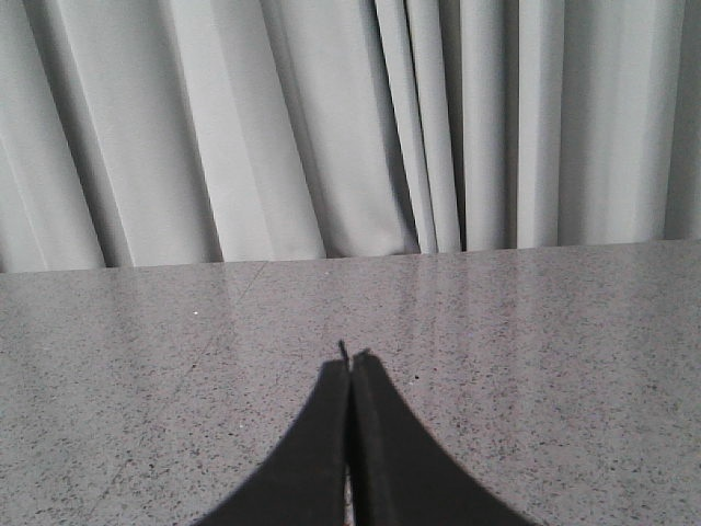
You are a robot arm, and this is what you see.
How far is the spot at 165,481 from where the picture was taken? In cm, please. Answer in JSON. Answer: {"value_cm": 32}
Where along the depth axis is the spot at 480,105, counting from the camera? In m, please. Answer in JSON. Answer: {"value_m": 0.59}
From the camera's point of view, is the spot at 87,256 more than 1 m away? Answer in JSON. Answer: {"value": false}
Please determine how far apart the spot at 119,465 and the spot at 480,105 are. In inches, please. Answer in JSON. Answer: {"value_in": 19}
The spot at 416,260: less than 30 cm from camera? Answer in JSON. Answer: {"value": false}
